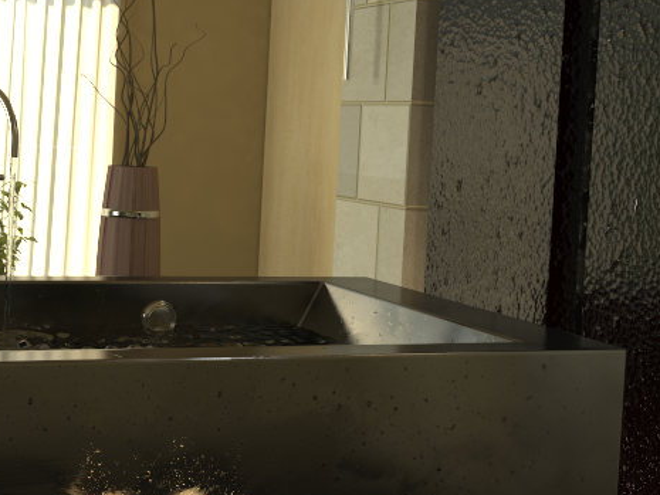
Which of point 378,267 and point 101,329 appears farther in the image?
point 378,267

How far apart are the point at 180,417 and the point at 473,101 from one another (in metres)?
1.66

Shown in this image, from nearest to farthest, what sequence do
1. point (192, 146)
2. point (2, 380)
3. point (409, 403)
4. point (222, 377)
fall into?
point (2, 380) < point (222, 377) < point (409, 403) < point (192, 146)

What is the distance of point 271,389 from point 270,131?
11.2 ft

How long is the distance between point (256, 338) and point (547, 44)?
102 cm

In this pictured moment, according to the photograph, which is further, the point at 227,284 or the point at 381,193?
the point at 381,193

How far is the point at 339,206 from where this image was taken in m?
4.14

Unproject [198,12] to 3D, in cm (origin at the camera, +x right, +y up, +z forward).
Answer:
(-57, 101, 534)

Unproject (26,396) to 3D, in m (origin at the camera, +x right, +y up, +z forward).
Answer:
(-0.48, -0.24, 1.96)

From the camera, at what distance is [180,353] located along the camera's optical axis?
82.9 inches

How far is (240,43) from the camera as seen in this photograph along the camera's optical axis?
214 inches

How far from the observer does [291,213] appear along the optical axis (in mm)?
5273

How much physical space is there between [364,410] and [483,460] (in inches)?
10.5

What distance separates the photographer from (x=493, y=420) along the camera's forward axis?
2.35 metres

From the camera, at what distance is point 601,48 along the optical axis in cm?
297

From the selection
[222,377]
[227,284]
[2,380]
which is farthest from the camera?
[227,284]

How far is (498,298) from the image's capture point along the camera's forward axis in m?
3.35

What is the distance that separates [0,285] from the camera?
2.89 meters

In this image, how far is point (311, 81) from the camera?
5.11 m

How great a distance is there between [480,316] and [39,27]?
2.90 meters

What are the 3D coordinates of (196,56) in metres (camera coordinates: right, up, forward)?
(-0.57, 0.82, 5.36)

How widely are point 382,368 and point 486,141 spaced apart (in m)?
1.31

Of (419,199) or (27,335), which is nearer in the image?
(27,335)
